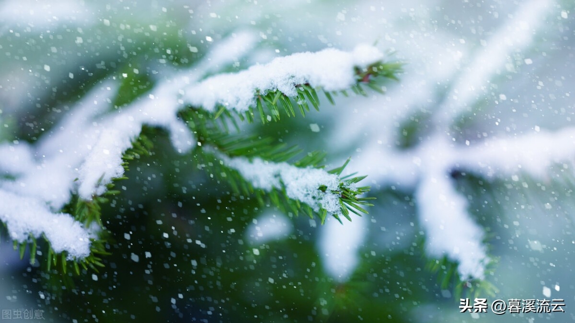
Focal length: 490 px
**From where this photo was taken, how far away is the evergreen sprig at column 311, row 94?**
0.25 m

